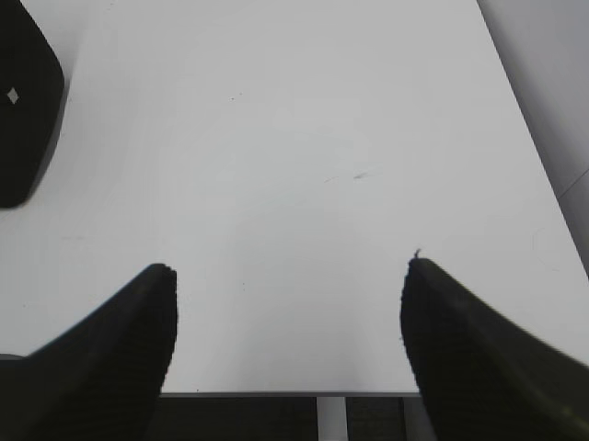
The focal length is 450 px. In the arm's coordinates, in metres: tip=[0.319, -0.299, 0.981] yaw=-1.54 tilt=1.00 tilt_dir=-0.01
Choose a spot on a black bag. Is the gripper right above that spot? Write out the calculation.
Black bag: at (31, 75)
Where the gripper would land: (267, 417)
Error right in the picture ≈ -0.203 m
Error up in the picture ≈ 0.259 m
Picture right, in the arm's axes = (cos(yaw), sin(yaw)) = (cos(-1.54), sin(-1.54)) = (0.031, -1.000)
Picture up, in the arm's axes = (-sin(yaw), cos(yaw)) = (1.000, 0.031)
Move = error right × picture right + error up × picture up = -0.203 × (0.031, -1.000) + 0.259 × (1.000, 0.031) = (0.253, 0.211) m
Target = tip + move = (0.319, -0.299) + (0.253, 0.211) = (0.572, -0.088) m
Length of the move = √(0.253² + 0.211²) = 0.329 m
Lined up (within 0.02 m)? 0.329 ≥ 0.02, so no
